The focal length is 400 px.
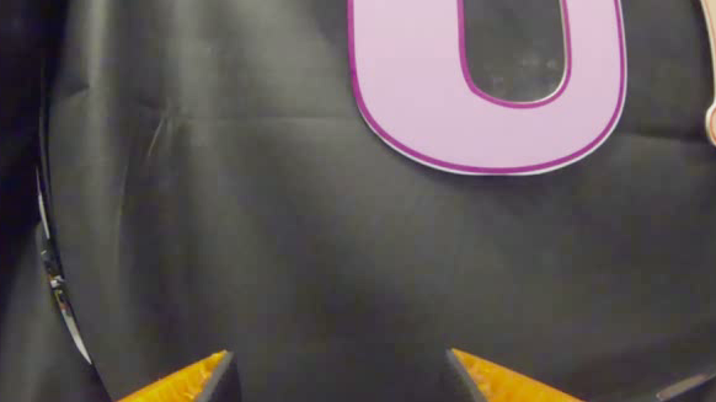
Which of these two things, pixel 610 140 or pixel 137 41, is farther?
pixel 610 140

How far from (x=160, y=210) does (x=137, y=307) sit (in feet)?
0.317

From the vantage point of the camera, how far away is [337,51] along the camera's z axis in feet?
1.069

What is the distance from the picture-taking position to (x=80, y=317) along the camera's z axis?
0.875ft

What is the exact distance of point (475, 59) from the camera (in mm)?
317

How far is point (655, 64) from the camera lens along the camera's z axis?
0.296 m

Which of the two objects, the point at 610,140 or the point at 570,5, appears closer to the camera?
the point at 570,5

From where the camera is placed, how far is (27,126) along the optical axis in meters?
0.237

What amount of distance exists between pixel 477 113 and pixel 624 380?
424 mm

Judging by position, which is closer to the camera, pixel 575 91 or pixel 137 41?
pixel 137 41

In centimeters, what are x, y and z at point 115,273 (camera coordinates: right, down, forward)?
(-19.1, 6.6, 27.1)

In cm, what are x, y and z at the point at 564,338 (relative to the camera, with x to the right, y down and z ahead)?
(22.2, 16.9, 36.9)

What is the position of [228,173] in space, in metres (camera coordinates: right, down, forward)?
(-0.114, -0.027, 0.340)

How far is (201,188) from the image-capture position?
1.104 ft

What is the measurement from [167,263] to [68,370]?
15.7cm

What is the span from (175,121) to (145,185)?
2.75 inches

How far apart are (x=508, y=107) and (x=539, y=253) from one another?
0.158m

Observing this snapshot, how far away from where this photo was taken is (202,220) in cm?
34.1

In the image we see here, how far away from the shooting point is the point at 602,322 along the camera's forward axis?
0.365 meters

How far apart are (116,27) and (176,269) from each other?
0.802 feet

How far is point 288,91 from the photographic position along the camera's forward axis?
1.092ft
